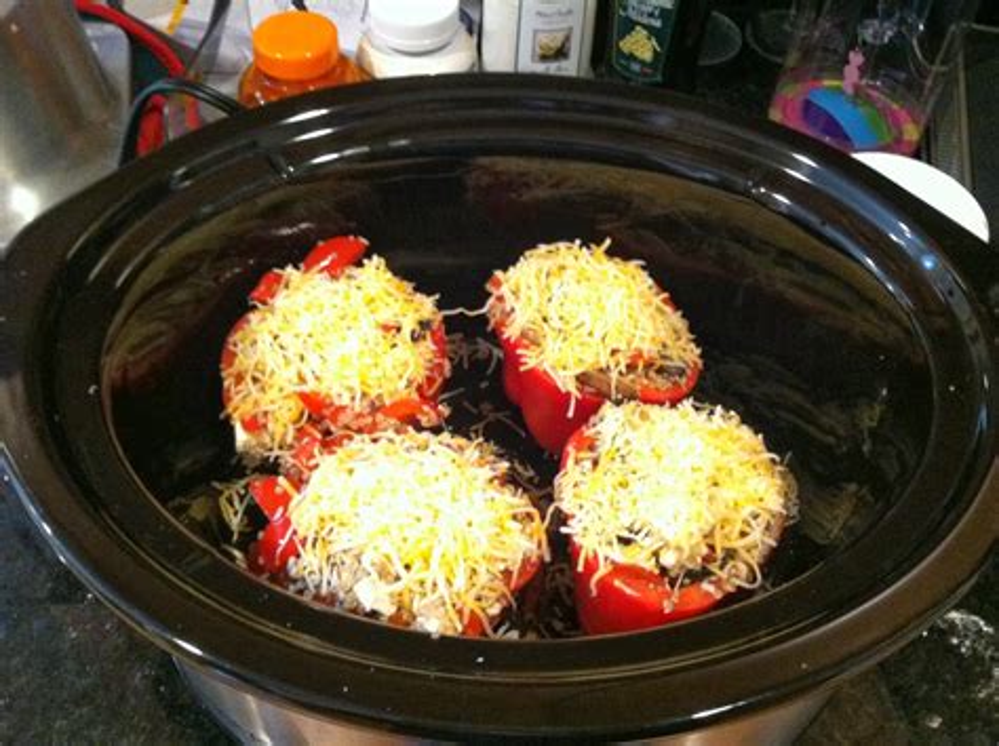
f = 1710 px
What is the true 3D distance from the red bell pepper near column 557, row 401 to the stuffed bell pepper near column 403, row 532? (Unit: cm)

11.4

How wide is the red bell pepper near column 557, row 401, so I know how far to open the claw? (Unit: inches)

3.0

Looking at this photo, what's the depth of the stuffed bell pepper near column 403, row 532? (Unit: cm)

60.2

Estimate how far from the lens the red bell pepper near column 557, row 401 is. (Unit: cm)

69.0

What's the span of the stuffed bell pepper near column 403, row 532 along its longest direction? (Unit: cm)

10.2

